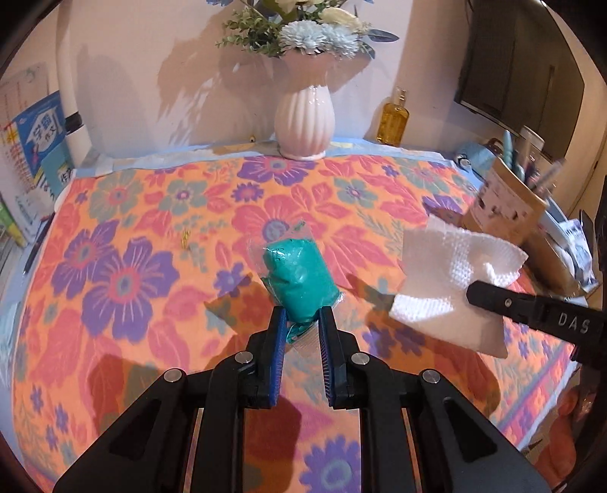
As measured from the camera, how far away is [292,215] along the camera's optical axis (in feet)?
0.827

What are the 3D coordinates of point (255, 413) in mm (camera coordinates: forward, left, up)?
(125, 30, -106)

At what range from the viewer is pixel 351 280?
204 millimetres

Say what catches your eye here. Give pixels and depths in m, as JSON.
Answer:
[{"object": "amber bottle", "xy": [393, 121], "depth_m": 0.404}, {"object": "flowered tablecloth", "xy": [152, 235], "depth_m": 0.213}, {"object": "white ribbed vase", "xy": [304, 121], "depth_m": 0.283}]

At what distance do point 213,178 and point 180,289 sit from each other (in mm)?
172

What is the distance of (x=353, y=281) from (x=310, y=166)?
19.5cm

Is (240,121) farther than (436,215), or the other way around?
(240,121)

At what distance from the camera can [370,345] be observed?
165mm

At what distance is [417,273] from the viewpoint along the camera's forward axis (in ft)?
0.521

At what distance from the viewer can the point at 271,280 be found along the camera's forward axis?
120 mm

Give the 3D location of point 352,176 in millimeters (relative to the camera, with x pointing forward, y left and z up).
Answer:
(320, -74, 111)

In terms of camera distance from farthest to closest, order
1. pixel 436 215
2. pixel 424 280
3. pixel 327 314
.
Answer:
pixel 436 215, pixel 424 280, pixel 327 314

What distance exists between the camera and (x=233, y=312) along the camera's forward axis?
173 millimetres

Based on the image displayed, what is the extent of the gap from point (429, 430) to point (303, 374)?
115mm

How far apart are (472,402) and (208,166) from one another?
0.420 metres

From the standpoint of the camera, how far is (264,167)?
314 millimetres

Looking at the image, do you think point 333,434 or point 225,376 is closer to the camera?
point 225,376

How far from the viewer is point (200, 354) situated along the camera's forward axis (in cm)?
14.7
